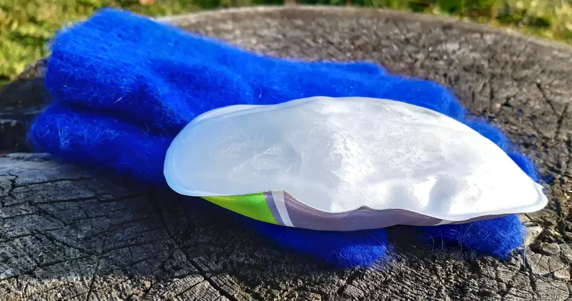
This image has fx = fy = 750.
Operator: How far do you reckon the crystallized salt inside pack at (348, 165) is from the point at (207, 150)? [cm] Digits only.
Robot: 6.1
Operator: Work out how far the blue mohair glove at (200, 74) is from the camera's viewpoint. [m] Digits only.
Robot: 0.365
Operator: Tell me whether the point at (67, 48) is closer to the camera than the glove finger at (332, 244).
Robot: No
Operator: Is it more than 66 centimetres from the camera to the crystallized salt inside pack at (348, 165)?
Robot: No
